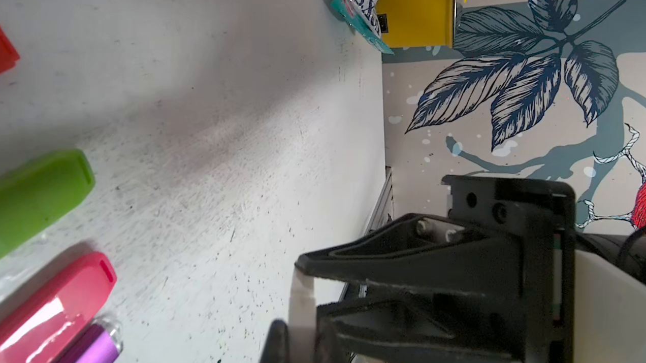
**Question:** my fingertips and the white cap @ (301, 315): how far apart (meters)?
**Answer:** about 0.006 m

